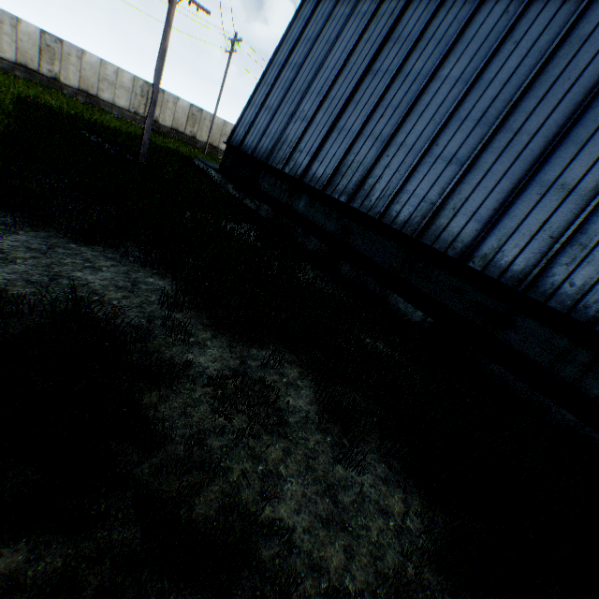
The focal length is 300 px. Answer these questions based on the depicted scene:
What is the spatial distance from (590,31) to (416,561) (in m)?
11.1

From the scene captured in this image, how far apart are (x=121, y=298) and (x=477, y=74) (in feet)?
34.7

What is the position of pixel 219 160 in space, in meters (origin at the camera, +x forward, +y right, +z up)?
(28.30, -7.56, 13.13)

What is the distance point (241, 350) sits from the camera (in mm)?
4414

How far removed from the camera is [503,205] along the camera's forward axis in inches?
281

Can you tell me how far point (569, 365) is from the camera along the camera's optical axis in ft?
19.6

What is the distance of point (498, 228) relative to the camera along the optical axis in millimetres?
7203

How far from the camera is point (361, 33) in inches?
461

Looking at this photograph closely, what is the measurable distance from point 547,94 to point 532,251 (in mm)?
3960

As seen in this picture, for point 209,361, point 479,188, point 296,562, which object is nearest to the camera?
point 296,562

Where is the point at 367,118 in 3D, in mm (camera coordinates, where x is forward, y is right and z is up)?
(10539, 2388, 6373)

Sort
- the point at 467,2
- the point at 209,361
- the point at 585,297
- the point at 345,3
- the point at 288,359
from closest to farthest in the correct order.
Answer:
the point at 209,361 → the point at 288,359 → the point at 585,297 → the point at 467,2 → the point at 345,3

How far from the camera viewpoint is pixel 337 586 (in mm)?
2309

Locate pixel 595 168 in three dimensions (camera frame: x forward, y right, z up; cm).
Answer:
(631, 624, 275)

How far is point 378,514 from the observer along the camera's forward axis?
2.99 metres

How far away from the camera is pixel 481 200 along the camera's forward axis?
7.59 m

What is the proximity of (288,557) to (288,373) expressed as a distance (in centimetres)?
225

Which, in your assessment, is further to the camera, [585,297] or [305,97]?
[305,97]

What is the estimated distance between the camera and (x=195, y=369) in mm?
3709

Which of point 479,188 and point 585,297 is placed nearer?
point 585,297

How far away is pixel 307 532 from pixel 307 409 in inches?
56.8

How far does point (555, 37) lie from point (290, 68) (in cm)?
1081

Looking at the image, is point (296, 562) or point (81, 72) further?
point (81, 72)
